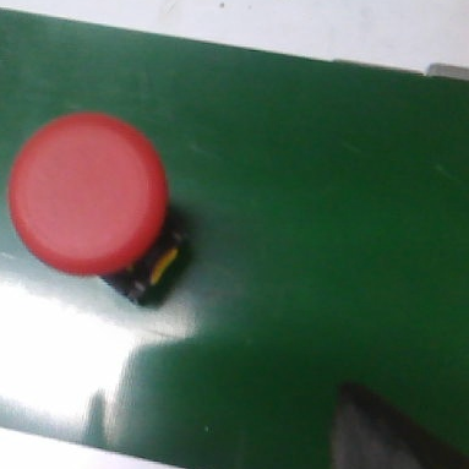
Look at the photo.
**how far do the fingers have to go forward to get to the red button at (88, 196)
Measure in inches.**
Close to 1.3 in.

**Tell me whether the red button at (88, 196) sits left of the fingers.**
yes

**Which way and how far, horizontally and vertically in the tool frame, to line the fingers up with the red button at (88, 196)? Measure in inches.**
Go 0.7 in to the left and 1.6 in up.

